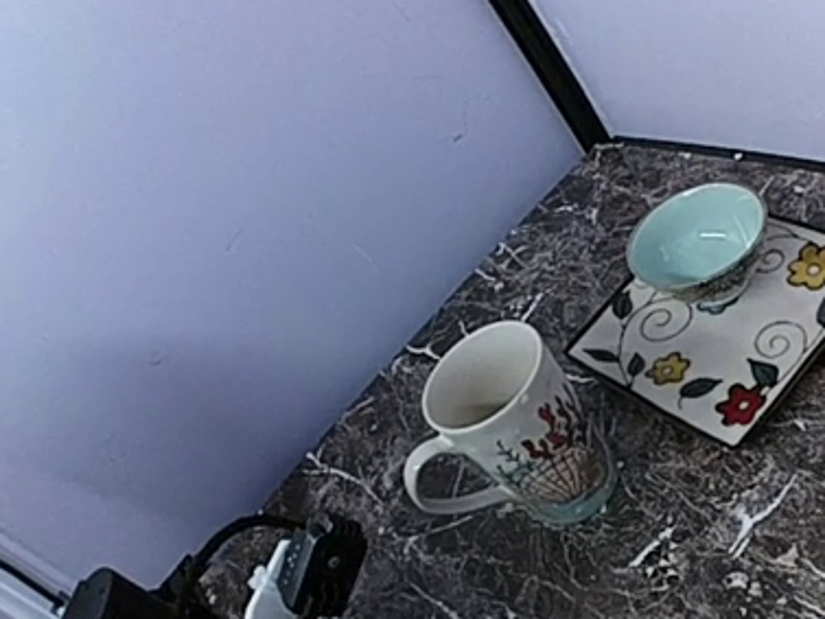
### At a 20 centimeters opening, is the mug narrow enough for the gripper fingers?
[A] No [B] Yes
[B]

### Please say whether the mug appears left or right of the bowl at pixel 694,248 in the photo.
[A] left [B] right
[A]

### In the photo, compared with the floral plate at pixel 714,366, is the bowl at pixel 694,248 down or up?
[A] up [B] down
[A]

